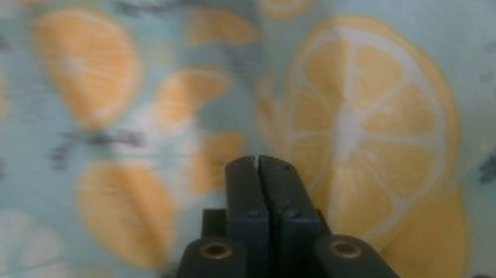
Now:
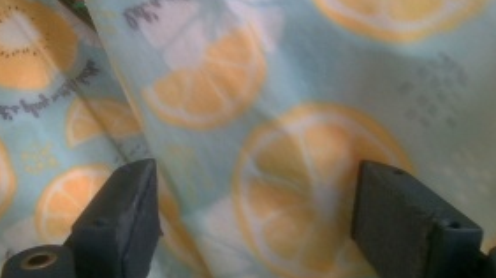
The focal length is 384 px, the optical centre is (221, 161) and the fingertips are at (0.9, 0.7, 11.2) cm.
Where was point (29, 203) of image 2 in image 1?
[153, 90]
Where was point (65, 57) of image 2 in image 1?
out of view
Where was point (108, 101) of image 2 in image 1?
[223, 11]
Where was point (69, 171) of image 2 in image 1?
[187, 67]
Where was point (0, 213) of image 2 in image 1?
[130, 94]
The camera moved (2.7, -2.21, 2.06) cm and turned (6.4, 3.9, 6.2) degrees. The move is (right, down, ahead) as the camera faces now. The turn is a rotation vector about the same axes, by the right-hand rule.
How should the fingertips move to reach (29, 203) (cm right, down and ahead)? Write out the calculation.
Same point in image 1: (153, 90)
Lens distortion: small
Corrected for the turn = (153, 90) rotated by (-6.4, -3.9, -6.2) degrees = (122, 142)
Disparity in x = 122 − 29 = 93 px
Pixels from centre = 122 − 221 = -99 px
Depth = (focal length × move right − pixels from centre × move ahead) / disparity = (384 × 2.7 − (-99) × 2.06) / 93 = (1036.8 − (-203.94)) / 93 = 1240.74 / 93 = 13.3 cm
Right of the camera = (x − centre x) × depth / focal length = (29 − 221) × 13.3 / 384 = -6.7 cm
Down from the camera = (y − centre y) × depth / focal length = (203 − 161) × 13.3 / 384 = 1.5 cm
Offset = (right, down, depth) − fingertips = (-6.7, 1.5, 13.3) − (0.9, 0.7, 11.2) = (-7.6, 0.8, 2.1) cm
Between the fingers? no
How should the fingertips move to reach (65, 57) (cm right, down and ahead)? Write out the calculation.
Same point in image 1: out of view, so can't triangulate
Depth by eye ≈ 15.0 cm
Right of the camera = (x − centre x) × depth / focal length = (65 − 221) × 15.0 / 384 = -6.1 cm
Down from the camera = (y − centre y) × depth / focal length = (57 − 161) × 15.0 / 384 = -4.1 cm
Offset = (right, down, depth) − fingertips = (-6.1, -4.1, 15.0) − (0.9, 0.7, 11.2) = (-7.0, -4.8, 3.8) cm
Between the fingers? no
